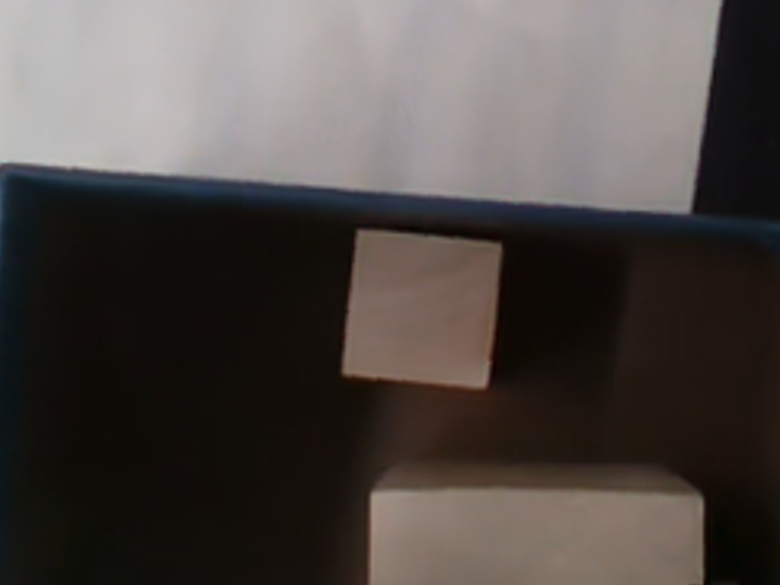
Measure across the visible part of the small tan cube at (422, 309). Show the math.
Actual size ≈ 3.0 cm
Opposite edges: (350, 302), (496, 317)
Size in the image = √((496 - 350)² + (317 - 302)²) = 147 px
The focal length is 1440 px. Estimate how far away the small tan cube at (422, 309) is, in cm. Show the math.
Distance from the camera = focal length × actual size / size in the image = 1440 × 3.0 / 147 = 29.4 cm
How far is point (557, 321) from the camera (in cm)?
31.8
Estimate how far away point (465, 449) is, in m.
0.315
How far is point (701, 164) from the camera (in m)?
0.324
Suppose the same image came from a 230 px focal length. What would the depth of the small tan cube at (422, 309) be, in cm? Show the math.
Distance from the camera = focal length × actual size / size in the image = 230 × 3.0 / 147 = 4.7 cm
